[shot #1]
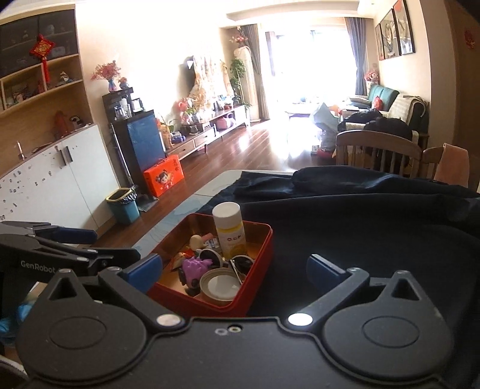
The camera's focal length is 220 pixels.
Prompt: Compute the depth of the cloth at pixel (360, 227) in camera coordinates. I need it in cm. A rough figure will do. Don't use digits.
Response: Forty-one centimetres

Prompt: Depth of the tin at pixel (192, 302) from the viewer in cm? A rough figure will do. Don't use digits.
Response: Twenty-seven centimetres

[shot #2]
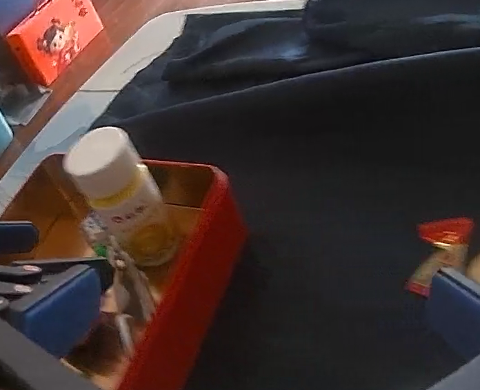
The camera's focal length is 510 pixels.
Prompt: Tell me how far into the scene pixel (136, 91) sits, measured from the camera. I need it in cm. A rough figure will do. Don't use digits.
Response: Fifty-seven centimetres

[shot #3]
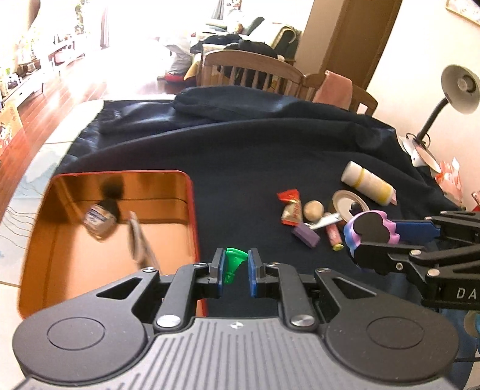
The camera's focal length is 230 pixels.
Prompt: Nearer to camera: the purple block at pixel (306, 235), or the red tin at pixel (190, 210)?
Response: The red tin

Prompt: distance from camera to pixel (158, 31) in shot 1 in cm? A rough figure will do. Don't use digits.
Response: Two hundred twenty-eight centimetres

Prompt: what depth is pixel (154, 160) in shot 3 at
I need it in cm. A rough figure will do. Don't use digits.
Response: Thirty-three centimetres

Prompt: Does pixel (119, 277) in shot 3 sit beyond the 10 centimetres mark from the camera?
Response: Yes

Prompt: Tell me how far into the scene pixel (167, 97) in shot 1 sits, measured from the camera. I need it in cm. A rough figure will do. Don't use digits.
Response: Two hundred seventy-four centimetres

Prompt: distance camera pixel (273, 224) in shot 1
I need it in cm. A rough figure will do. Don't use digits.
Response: Forty-seven centimetres

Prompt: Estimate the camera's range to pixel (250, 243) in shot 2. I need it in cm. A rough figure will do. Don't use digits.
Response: Thirty-eight centimetres

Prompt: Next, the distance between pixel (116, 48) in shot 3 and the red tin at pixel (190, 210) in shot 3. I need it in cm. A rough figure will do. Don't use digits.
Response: Four hundred fifty-three centimetres

